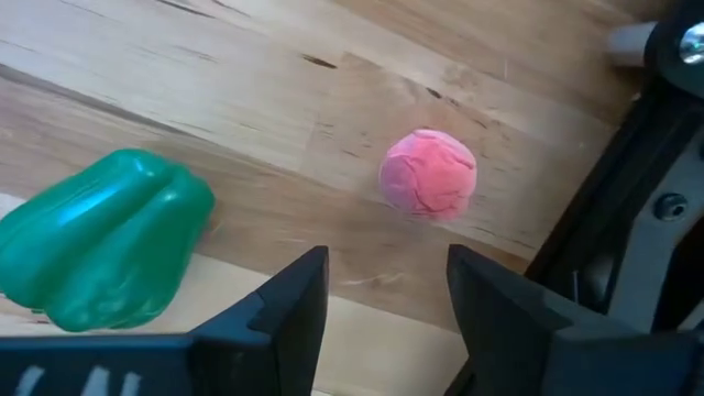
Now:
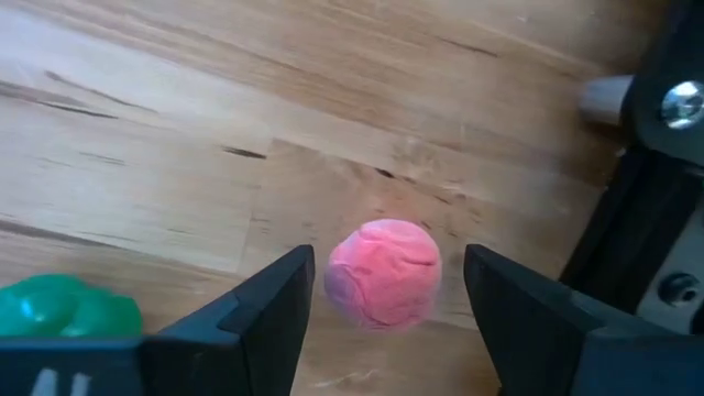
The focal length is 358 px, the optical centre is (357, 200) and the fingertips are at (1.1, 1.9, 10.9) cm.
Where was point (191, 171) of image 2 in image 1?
[271, 73]
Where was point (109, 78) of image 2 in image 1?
out of view
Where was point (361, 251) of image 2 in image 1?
[418, 145]
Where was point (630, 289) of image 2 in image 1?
[629, 208]
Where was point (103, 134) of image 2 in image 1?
[199, 31]
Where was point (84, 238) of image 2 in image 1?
[170, 125]
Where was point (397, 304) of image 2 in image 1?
[443, 192]
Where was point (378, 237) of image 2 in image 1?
[432, 136]
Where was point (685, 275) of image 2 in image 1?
[676, 194]
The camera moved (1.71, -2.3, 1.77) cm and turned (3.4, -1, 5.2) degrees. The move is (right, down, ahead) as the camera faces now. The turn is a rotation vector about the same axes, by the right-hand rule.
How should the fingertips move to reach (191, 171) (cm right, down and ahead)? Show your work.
Same point in image 1: (271, 73)
Lens distortion: small
Without the rotation = (271, 73) rotated by (-3.4, 1, -5.2) degrees = (269, 105)
Disparity in x = 269 − 191 = 78 px
Pixels from centre = 269 − 357 = -88 px
Depth = (focal length × move right − pixels from centre × move ahead) / disparity = (358 × 1.71 − (-88) × 1.77) / 78 = (612.18 − (-155.76)) / 78 = 767.94 / 78 = 9.8 cm
Right of the camera = (x − centre x) × depth / focal length = (191 − 357) × 9.8 / 358 = -4.5 cm
Down from the camera = (y − centre y) × depth / focal length = (171 − 200) × 9.8 / 358 = -0.8 cm
Offset = (right, down, depth) − fingertips = (-4.5, -0.8, 9.8) − (1.1, 1.9, 10.9) = (-5.6, -2.7, -1.1) cm
If I closed now, would that point be between the fingertips? no
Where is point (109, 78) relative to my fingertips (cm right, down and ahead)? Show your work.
Same point in image 1: out of view, so can't triangulate
Depth by eye ≈ 8.9 cm
Right of the camera = (x − centre x) × depth / focal length = (109 − 357) × 8.9 / 358 = -6.2 cm
Down from the camera = (y − centre y) × depth / focal length = (78 − 200) × 8.9 / 358 = -3.0 cm
Offset = (right, down, depth) − fingertips = (-6.2, -3.0, 8.9) − (1.1, 1.9, 10.9) = (-7.3, -4.9, -2.0) cm
If I closed now, would that point be between the fingertips? no
